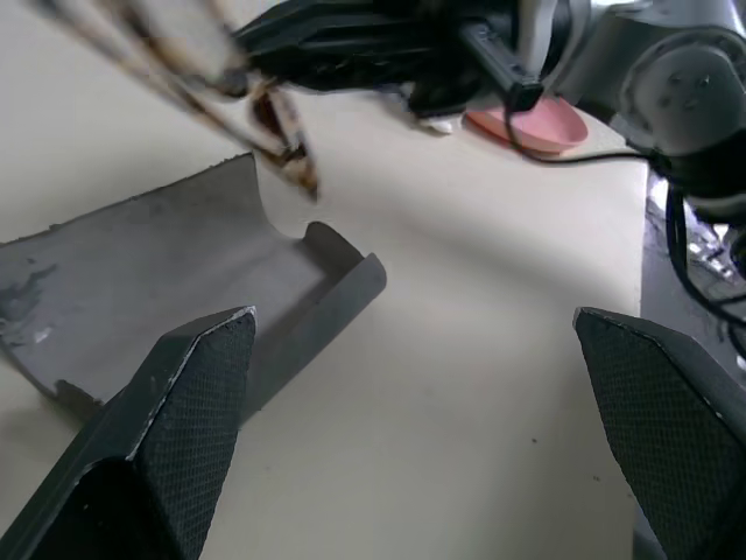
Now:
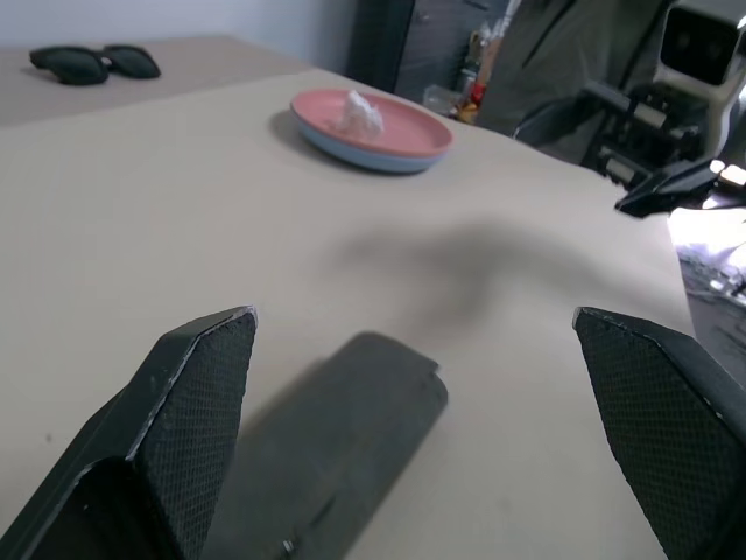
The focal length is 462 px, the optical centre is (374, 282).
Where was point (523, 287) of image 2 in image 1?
[486, 206]
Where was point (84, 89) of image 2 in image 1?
out of view
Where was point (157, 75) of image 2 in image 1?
out of view
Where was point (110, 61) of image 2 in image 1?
out of view
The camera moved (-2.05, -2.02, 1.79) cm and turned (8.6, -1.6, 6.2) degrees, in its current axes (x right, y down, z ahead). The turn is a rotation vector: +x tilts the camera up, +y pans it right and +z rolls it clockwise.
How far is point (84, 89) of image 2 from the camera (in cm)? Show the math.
Same point in image 1: out of view, so can't triangulate
Estimated depth ≈ 50.7 cm
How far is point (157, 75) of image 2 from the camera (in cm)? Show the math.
Same point in image 1: out of view, so can't triangulate
Estimated depth ≈ 58.4 cm
